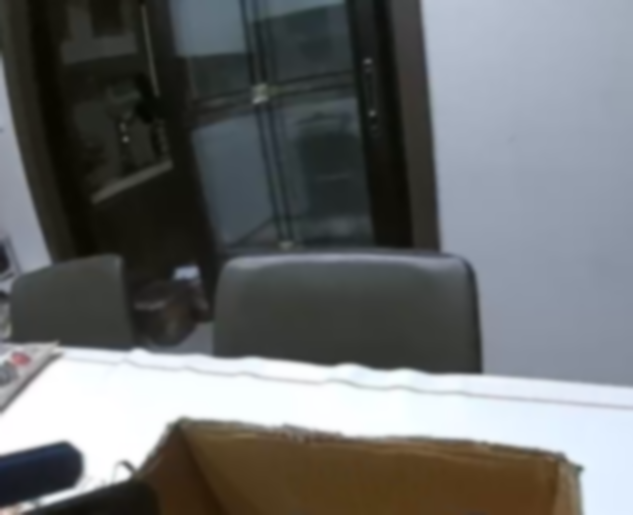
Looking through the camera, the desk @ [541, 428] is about 42.7 cm away.
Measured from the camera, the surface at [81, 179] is 201.6 cm away.
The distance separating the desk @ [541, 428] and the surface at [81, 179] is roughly 209.4 cm.
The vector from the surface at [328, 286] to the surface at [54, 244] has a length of 166.9 cm.
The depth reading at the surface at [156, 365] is 68.5 cm.
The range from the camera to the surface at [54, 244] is 188.9 cm.
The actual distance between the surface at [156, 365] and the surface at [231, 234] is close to 104.3 cm.
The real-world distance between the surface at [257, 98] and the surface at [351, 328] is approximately 103.7 cm.
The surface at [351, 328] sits 62.9 cm from the camera.
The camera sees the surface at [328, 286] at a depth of 65.0 cm.
